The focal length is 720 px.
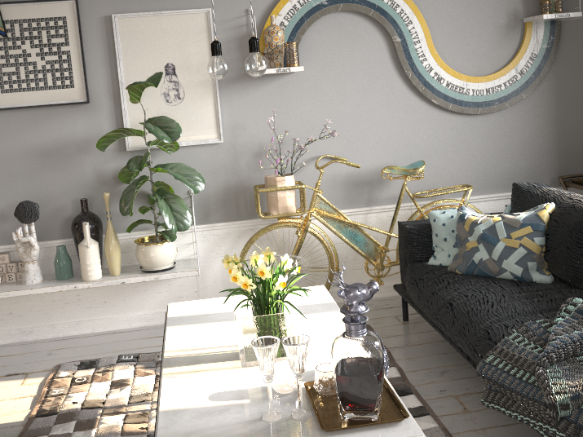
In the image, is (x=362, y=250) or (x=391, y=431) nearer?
(x=391, y=431)

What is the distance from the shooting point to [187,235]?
447 cm

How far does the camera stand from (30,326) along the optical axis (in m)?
4.44

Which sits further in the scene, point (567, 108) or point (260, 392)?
point (567, 108)

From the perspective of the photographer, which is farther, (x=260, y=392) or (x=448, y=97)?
(x=448, y=97)

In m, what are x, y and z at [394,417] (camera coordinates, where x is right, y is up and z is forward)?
(0.28, -0.55, 2.03)

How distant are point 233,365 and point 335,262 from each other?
205 cm

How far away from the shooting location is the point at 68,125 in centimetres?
426

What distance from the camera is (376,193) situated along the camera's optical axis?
4.60 m

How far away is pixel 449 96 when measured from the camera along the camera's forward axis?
4.51 meters

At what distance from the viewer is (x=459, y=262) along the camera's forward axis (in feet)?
12.1

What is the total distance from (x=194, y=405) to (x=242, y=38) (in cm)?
266

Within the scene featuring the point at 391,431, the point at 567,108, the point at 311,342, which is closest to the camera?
the point at 391,431

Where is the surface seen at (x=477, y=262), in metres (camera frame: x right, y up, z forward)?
(0.91, -0.22, 3.55)

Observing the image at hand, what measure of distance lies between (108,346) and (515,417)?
2512mm

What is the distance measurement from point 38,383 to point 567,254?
2691mm

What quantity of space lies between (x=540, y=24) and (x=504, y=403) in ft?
9.27

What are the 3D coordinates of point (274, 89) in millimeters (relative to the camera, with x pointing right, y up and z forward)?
(-105, 793, 4385)

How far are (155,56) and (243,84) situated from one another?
1.79 ft

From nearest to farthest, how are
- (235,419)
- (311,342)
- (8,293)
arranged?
1. (235,419)
2. (311,342)
3. (8,293)

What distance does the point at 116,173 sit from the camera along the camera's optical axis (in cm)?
435

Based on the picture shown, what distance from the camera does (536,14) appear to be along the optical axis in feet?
14.9

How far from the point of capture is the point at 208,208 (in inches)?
176
